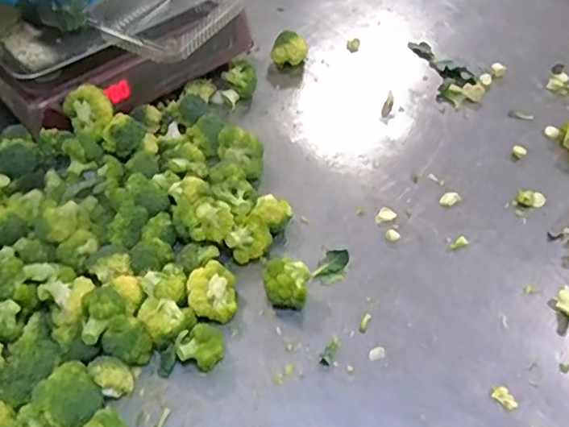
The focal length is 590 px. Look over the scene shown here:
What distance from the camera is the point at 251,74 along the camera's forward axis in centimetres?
77.9

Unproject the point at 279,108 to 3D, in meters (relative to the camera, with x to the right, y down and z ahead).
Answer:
(-0.007, -0.141, 0.786)

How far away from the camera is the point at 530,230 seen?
66.5 cm

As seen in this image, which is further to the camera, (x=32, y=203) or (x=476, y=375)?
(x=32, y=203)

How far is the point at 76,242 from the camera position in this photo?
58.3 cm

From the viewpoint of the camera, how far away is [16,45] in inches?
27.01

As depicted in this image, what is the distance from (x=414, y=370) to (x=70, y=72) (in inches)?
19.77

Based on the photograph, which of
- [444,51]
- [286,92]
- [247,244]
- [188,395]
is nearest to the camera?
[188,395]

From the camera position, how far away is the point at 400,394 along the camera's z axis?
52.8 cm

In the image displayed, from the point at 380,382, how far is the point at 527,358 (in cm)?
14.4

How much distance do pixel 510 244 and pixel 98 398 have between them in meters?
0.45

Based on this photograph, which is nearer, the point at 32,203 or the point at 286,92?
the point at 32,203

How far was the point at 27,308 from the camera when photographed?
550mm

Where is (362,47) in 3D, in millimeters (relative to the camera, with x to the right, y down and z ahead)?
(118, -252, 890)

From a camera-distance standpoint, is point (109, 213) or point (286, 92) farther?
point (286, 92)

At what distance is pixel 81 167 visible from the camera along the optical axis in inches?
24.70

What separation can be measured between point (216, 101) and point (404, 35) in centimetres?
33.2

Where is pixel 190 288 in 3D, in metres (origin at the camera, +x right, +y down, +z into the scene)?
(-0.089, 0.071, 0.556)

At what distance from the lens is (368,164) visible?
72.1 centimetres

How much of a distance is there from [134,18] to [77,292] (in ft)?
1.29

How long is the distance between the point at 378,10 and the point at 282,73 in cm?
22.5

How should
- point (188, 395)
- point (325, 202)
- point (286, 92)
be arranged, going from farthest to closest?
point (286, 92) > point (325, 202) > point (188, 395)

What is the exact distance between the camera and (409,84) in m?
0.83
